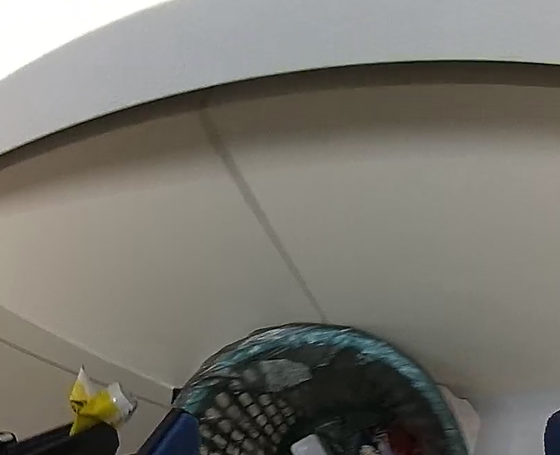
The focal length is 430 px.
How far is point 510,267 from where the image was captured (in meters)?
0.248

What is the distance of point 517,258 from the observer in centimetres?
23.8

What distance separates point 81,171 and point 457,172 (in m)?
0.200

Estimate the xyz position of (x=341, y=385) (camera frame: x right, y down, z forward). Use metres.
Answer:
(0.064, 0.169, 0.437)

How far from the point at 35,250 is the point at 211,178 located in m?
0.210

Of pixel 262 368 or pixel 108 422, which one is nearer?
pixel 108 422

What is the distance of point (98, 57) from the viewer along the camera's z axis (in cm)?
13.4

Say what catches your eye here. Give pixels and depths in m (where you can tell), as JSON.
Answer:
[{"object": "white counter", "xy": [366, 3], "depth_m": 0.107}, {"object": "black mesh bin", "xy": [439, 399]}]

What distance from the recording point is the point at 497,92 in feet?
0.469

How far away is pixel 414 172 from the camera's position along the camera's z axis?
0.633 ft

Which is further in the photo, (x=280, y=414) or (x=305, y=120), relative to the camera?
(x=280, y=414)

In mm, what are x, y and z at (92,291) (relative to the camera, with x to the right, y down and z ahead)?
(-189, 56, 397)

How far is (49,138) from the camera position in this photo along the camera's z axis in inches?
8.20

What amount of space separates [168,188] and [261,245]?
7.4cm

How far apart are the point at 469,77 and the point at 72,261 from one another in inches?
12.78

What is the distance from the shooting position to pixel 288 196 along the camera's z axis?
0.742 feet

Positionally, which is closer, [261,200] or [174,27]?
[174,27]

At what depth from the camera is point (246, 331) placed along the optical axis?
440 millimetres
